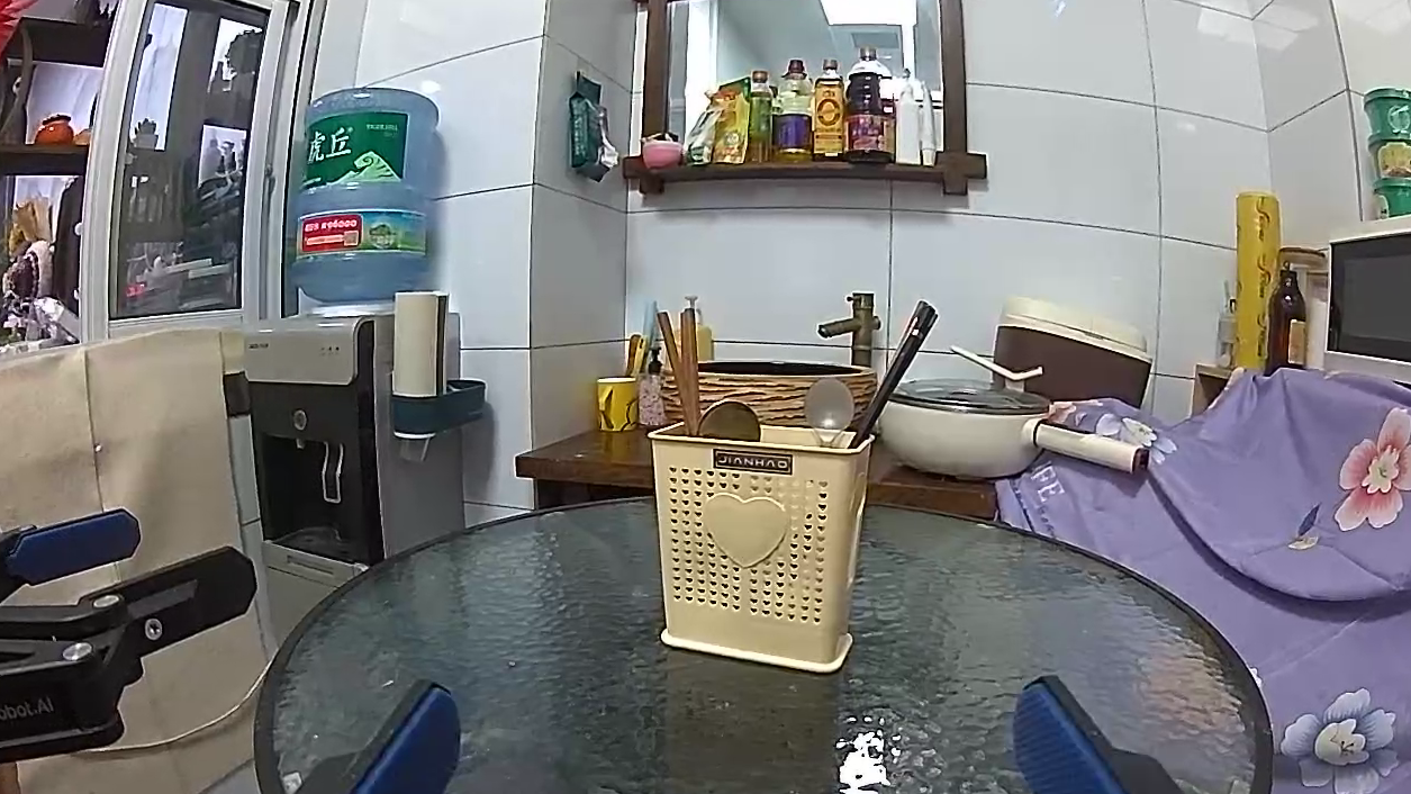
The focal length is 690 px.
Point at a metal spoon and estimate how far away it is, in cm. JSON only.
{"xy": [831, 403], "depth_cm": 48.4}
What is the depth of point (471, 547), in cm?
70.8
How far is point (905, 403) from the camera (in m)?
1.024
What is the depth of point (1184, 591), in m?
0.732
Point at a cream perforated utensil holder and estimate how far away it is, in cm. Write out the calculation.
Position in the image: (756, 520)
Opposite edges: (659, 535), (855, 554)
Span in the image = √((855 − 659)² + (554 − 535)²) = 197 px
Physical span ≈ 13.6 cm
Depth = focal length × physical span ÷ span in the image = 690 × 13.6 ÷ 197 = 47.6 cm
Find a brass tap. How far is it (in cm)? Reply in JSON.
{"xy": [861, 322], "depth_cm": 133.9}
